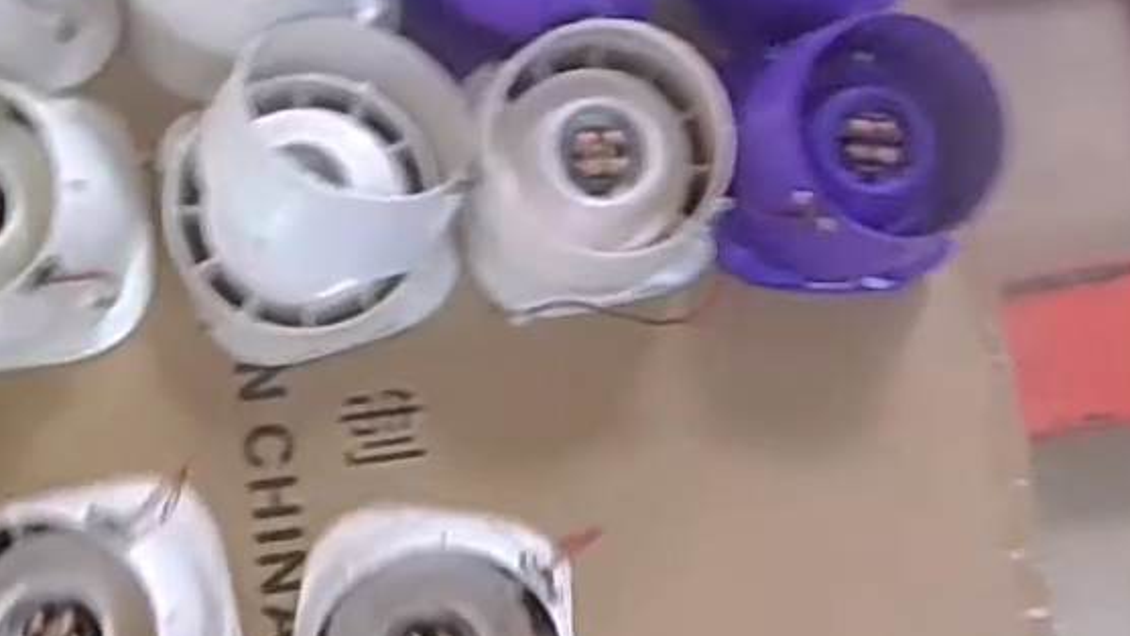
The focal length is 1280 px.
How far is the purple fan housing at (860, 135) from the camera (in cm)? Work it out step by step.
Opposite edges: (736, 151), (1006, 151)
Real span ~ 13.9 cm
Span in the image = 1006 - 736 = 270 px
Depth = focal length * real span / span in the image = 1280 * 13.9 / 270 = 65.9 cm
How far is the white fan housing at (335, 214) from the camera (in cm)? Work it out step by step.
Opposite edges: (312, 17), (310, 362)
Real span ~ 17.1 cm
Span in the image = sqrt((312 - 310)**2 + (362 - 17)**2) = 345 px
Depth = focal length * real span / span in the image = 1280 * 17.1 / 345 = 63.4 cm
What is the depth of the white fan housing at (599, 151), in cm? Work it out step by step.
Opposite edges: (599, 18), (599, 312)
Real span ~ 14.9 cm
Span in the image = 312 - 18 = 294 px
Depth = focal length * real span / span in the image = 1280 * 14.9 / 294 = 64.9 cm
